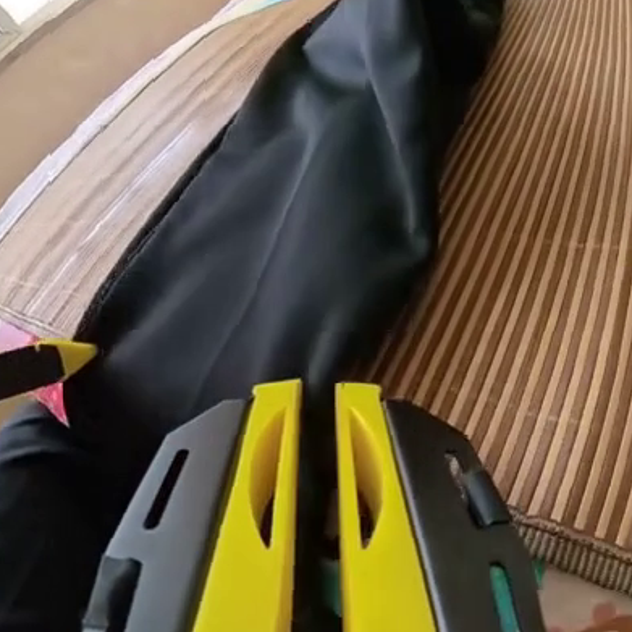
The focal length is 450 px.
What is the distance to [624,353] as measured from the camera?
0.537ft

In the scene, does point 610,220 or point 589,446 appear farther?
point 610,220

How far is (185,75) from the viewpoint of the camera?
774 millimetres

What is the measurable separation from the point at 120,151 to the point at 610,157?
0.64 m

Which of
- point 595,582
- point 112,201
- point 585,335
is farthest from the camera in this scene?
point 112,201

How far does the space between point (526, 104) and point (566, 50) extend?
10.8 centimetres

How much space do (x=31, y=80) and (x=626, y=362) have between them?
161.0 cm

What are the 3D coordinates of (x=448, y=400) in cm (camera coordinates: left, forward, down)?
(-5.6, 18.3, 3.4)

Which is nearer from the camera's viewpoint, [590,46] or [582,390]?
[582,390]

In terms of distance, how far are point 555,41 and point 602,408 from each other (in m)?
0.37

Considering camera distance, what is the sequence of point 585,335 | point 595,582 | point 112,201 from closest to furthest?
point 595,582 → point 585,335 → point 112,201

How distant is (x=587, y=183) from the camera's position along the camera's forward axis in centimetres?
23.1

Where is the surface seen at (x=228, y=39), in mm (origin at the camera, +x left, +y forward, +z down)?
(168, 823, -560)

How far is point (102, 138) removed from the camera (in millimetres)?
752

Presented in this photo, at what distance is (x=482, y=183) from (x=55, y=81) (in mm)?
1483

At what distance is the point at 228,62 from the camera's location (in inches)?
27.43

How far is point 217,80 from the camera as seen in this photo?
2.131 feet

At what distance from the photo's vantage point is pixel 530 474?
149mm

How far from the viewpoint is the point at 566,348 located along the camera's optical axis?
6.93 inches

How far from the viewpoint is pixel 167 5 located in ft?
4.66

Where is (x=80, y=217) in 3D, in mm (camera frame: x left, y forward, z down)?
(300, 534, -136)

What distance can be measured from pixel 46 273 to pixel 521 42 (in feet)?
1.80

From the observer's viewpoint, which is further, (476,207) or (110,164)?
(110,164)
